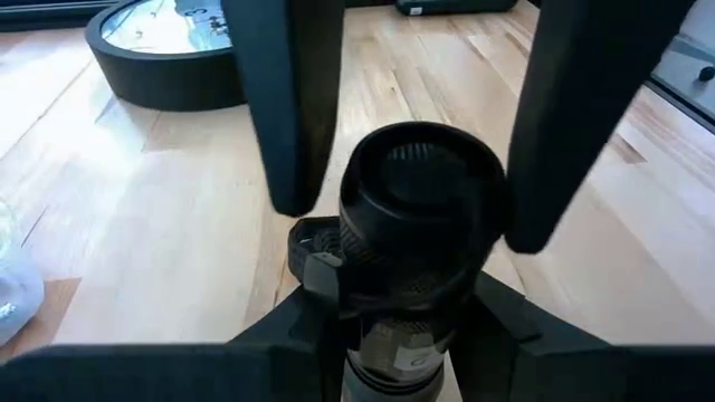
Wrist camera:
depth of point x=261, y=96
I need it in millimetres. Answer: approx. 57mm
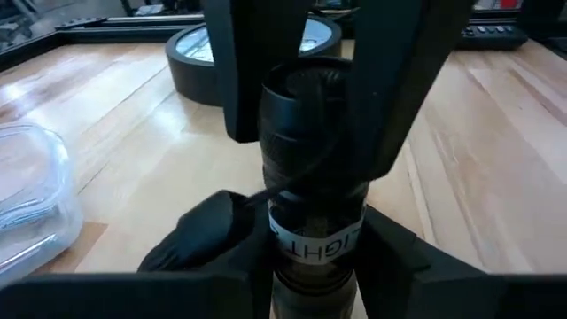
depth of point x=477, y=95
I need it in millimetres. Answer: approx. 269mm
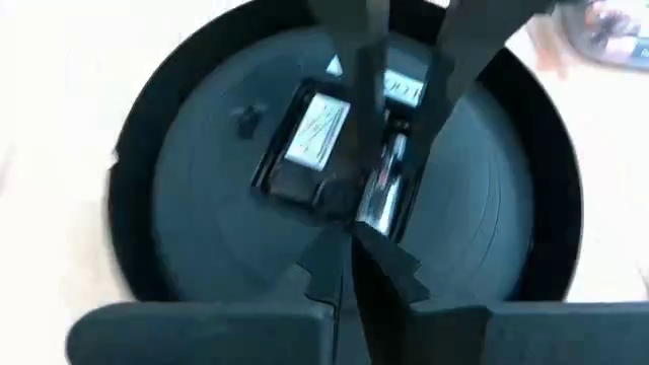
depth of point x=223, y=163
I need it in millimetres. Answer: approx. 155mm
